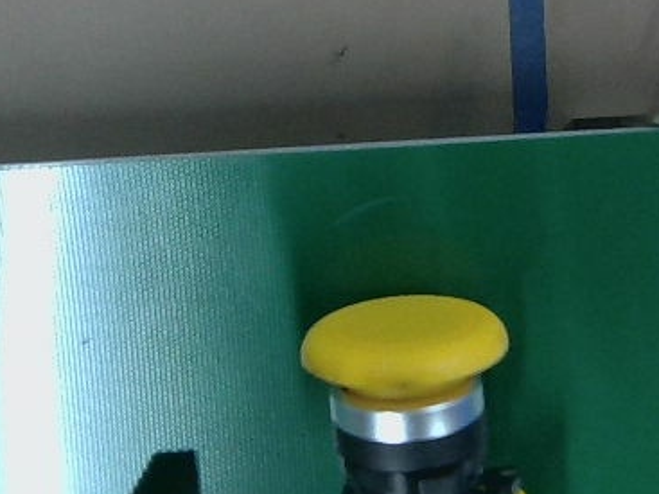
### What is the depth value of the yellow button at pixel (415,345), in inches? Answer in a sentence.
It's about 6.3 in away.

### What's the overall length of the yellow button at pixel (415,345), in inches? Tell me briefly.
close to 1.6 in

